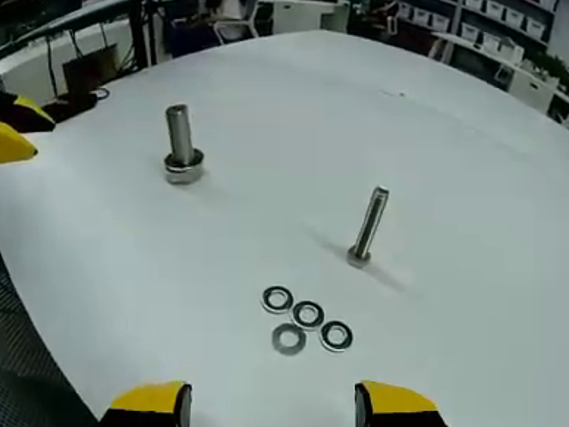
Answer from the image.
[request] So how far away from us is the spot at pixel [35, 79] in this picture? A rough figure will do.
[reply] ~59 inches
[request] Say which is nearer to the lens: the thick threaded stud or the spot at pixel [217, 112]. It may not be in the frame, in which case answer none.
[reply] The thick threaded stud
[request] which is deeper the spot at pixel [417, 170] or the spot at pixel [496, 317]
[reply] The spot at pixel [417, 170]
